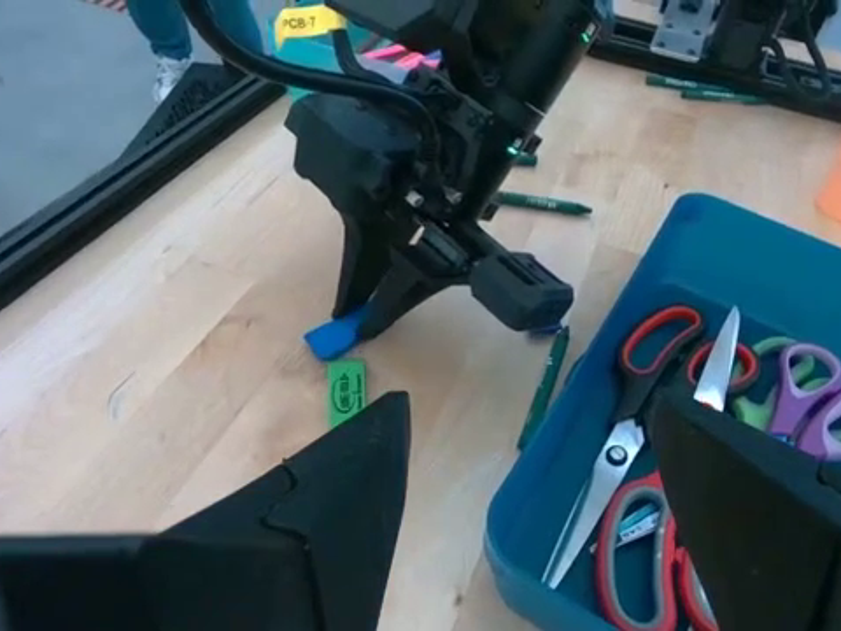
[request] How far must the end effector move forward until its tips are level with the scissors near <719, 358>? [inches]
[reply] around 7.5in
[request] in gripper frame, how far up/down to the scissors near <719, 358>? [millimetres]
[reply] down 70mm
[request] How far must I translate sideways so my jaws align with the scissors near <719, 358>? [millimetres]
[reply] right 119mm
